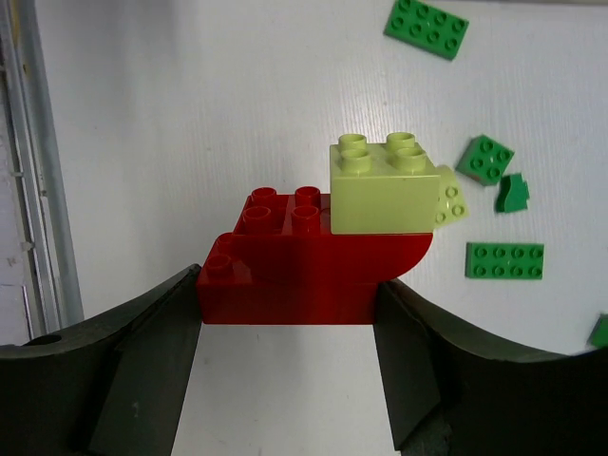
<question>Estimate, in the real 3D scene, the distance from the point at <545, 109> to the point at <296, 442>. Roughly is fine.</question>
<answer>37 cm.</answer>
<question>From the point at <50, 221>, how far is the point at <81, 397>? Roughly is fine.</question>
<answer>33 cm.</answer>
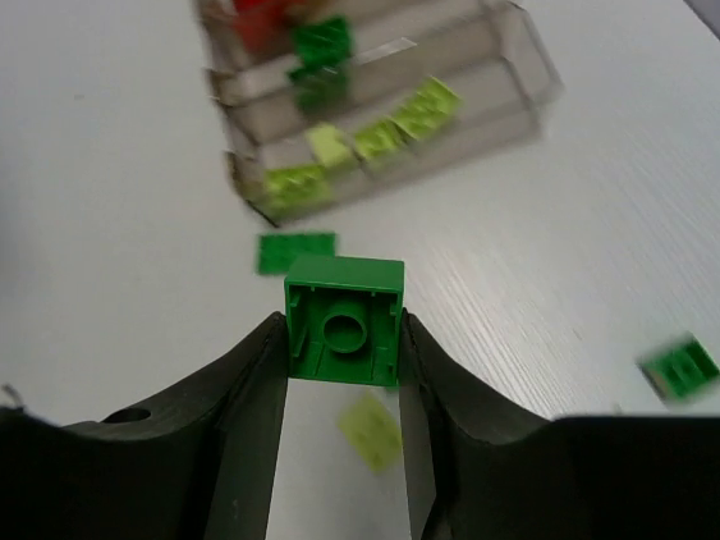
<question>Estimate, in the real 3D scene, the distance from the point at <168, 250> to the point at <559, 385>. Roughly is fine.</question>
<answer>32 cm.</answer>
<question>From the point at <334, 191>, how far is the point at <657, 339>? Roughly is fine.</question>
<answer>25 cm.</answer>
